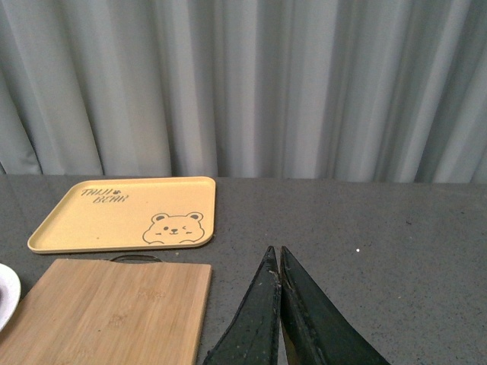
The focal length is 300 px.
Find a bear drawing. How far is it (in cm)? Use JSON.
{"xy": [171, 230], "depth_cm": 54.3}
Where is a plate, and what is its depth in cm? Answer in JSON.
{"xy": [9, 279], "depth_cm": 40.3}
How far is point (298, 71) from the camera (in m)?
0.615
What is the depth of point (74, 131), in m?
0.663
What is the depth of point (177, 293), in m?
0.393
